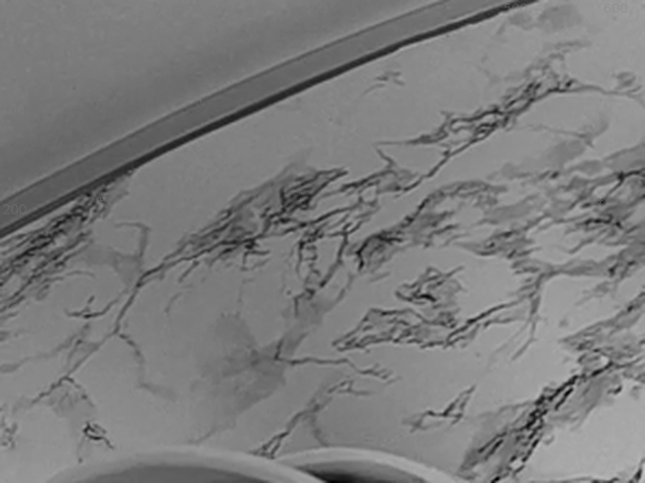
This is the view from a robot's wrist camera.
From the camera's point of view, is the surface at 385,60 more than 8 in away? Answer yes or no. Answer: Yes
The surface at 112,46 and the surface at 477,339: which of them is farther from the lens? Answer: surface at 112,46
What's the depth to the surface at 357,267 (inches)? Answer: 15.3
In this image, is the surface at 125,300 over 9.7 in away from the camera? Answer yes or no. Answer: Yes
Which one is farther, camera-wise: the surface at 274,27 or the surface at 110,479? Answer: surface at 274,27
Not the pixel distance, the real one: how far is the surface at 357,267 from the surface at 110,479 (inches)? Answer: 11.2
